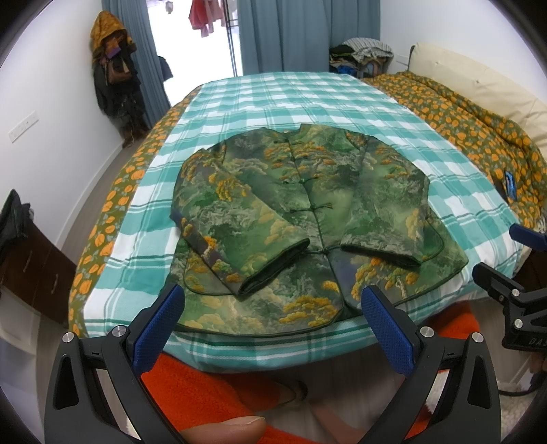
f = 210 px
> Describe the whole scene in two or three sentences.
A dark green garment with a collar, a button front and folded sleeves lies on a bed covered with a green and white checked cloth, with an orange-flowered green fabric along the sides. Black gripper parts and orange-red fabric show in the foreground. Curtains, hanging clothes and pale walls are visible around the room.
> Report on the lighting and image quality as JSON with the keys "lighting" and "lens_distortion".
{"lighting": "bright, with daylight coming from a window at the back", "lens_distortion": "strong wide-angle curvature"}
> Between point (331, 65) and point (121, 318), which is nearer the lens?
point (121, 318)
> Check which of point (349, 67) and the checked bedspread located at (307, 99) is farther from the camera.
point (349, 67)
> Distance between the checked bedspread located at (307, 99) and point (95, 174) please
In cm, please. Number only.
204.9
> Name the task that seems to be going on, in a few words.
Folding a dark green garment
